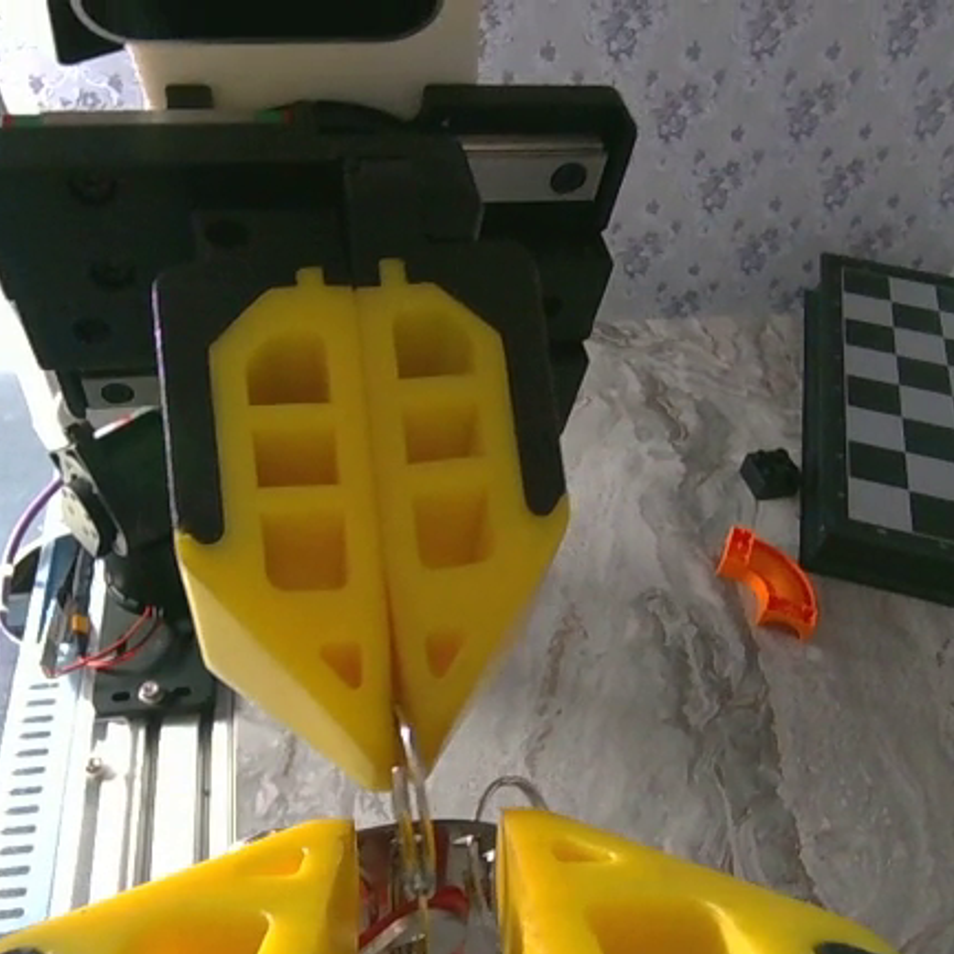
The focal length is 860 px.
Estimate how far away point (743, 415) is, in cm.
69.5
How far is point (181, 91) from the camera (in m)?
0.134
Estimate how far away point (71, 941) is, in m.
0.066
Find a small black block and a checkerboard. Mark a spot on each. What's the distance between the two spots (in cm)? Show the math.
Small black block: at (772, 474), depth: about 62.8 cm
Checkerboard: at (941, 483), depth: about 59.4 cm
Difference in the image plane: about 10.6 cm
Depth difference = 62.8 - 59.4 = 3.4 cm
Straight-line distance = sqrt(difference in the image plane^2 + depth difference^2) = sqrt(10.6^2 + 3.4^2) = 11.1 cm
